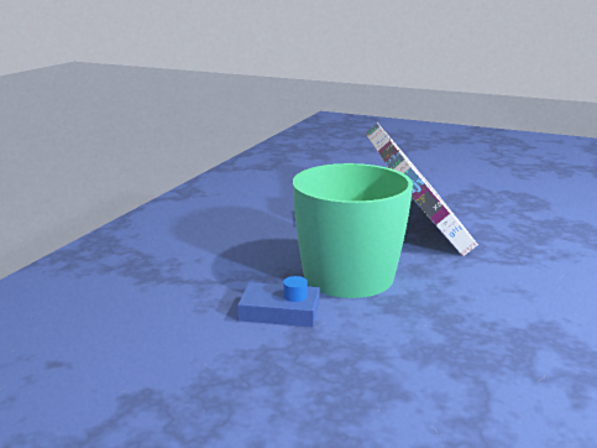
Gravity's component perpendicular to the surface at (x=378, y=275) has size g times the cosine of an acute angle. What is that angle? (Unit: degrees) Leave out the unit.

81

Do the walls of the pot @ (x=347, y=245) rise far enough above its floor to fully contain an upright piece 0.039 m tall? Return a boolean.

True

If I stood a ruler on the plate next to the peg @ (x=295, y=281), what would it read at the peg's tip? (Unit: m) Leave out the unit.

0.014

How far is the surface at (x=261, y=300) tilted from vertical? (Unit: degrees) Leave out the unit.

89

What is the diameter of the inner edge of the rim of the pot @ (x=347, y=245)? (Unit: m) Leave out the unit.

0.097

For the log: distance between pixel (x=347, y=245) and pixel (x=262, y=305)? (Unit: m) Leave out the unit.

0.086

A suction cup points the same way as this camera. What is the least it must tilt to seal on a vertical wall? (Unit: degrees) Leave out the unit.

23

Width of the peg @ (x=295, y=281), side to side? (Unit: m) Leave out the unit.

0.020

